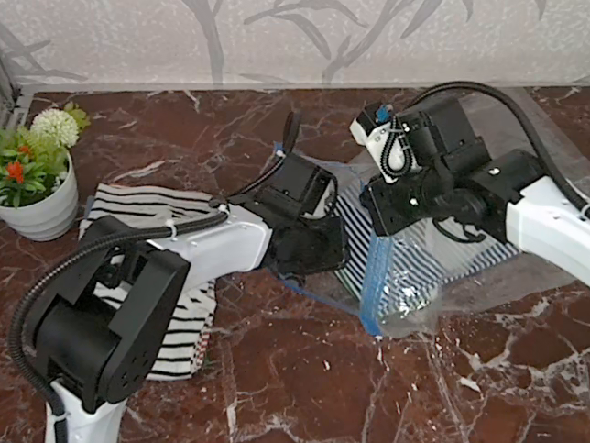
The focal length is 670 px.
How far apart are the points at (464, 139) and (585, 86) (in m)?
0.697
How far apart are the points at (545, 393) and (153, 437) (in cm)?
51.0
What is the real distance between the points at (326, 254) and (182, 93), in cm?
48.9
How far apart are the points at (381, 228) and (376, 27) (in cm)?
51.7
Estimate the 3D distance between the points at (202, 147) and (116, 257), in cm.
57.8
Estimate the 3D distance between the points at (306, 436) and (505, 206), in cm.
43.6
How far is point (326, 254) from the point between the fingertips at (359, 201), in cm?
8.4
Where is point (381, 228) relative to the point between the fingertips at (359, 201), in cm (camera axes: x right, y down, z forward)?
1.6, 2.3, -10.8
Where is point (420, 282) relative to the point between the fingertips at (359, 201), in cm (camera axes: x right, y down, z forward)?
9.5, 12.3, 8.9
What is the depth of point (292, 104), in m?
1.220
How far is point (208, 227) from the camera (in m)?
0.651
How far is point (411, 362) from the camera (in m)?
0.915
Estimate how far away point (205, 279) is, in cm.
63.2
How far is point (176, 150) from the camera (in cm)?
114.9
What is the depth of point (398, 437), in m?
0.847
